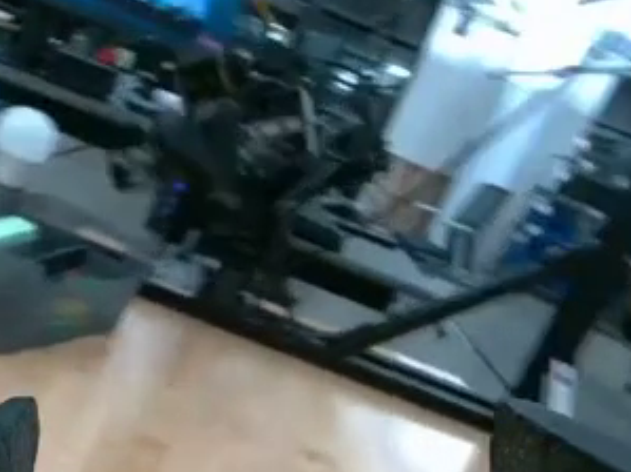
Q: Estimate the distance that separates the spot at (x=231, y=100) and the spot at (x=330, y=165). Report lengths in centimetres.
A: Close to 25.0 centimetres.
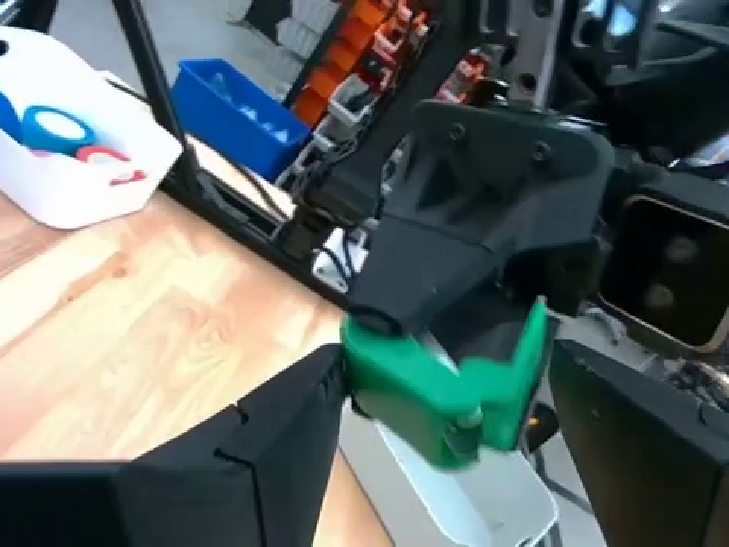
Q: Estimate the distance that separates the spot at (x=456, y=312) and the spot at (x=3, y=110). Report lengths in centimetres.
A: Close to 46.9 centimetres.
